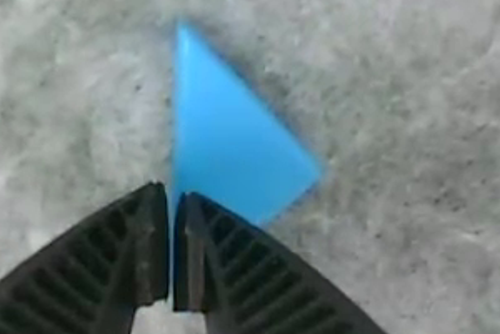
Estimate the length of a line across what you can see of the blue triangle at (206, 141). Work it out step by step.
Real span ≈ 1.9 cm
Endpoints: (173, 173), (256, 95)
Span in pixels = √((256 − 173)² + (173 − 95)²) = 114 px
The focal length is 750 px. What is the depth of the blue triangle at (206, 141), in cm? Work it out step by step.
Depth = focal length × real span ÷ span in pixels = 750 × 1.9 ÷ 114 = 12.5 cm
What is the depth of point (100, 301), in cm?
10.0
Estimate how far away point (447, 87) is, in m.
0.130
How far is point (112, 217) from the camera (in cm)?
11.5
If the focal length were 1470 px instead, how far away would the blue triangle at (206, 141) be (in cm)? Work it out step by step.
Depth = focal length × real span ÷ span in pixels = 1470 × 1.9 ÷ 114 = 24.5 cm
